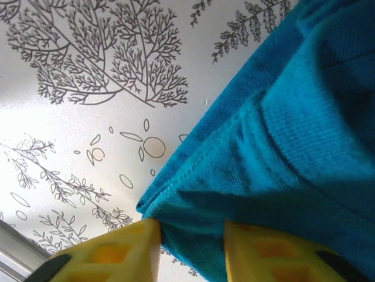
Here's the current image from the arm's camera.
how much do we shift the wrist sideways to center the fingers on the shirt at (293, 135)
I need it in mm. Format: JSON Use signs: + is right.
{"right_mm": 26}

